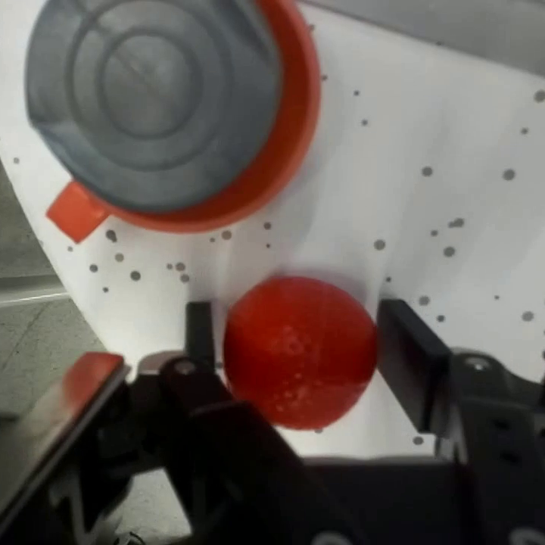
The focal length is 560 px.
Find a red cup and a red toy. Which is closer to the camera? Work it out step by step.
Red cup: at (302, 113), depth ≈ 11.4 cm
Red toy: at (298, 371), depth ≈ 14.4 cm
Depths: 11.4 < 14.4
Closer to the camera: red cup
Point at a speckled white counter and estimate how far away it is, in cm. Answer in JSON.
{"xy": [480, 250], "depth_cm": 15.9}
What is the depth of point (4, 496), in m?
0.085
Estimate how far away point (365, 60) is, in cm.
14.8
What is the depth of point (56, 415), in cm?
10.5
